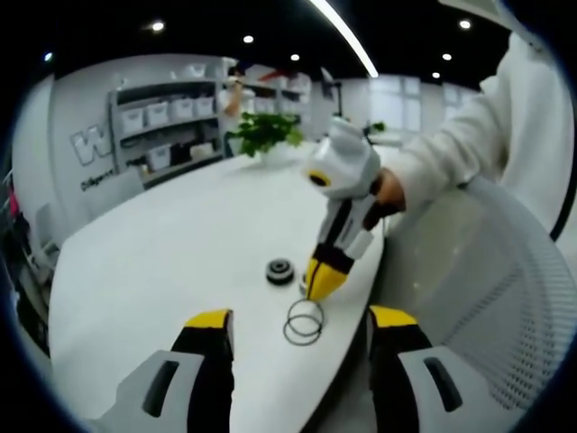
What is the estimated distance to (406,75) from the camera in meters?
3.208

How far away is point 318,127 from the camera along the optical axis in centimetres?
491.4

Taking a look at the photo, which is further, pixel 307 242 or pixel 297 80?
pixel 297 80

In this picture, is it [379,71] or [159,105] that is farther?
[379,71]

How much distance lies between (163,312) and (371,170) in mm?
338

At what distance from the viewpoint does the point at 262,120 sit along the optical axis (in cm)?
81.6

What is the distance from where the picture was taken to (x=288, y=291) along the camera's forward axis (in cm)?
25.8

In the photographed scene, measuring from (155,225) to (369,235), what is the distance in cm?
56.8

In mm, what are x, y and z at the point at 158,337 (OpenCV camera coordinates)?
(-187, 158, 174)

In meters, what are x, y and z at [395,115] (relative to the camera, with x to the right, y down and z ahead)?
(2.542, -2.716, 3.851)

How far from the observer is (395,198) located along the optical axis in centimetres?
20.6

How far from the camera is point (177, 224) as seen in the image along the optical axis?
46.4 centimetres

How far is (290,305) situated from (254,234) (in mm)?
195

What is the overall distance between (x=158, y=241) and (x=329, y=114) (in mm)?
5336

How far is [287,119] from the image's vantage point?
0.831m

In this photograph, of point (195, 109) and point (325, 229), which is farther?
point (195, 109)

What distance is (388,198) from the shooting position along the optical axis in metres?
0.204
